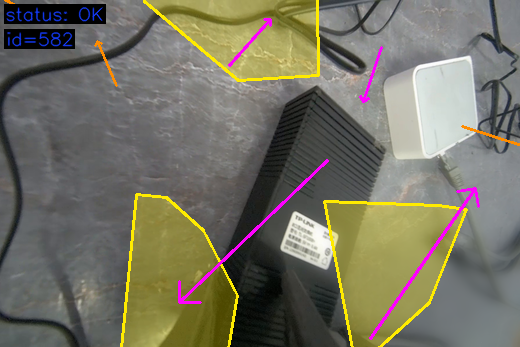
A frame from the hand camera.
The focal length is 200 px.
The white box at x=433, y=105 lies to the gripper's right.
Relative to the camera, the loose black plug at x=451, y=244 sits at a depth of 20 cm.
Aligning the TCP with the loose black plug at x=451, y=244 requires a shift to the right.
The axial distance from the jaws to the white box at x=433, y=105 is 10 cm.
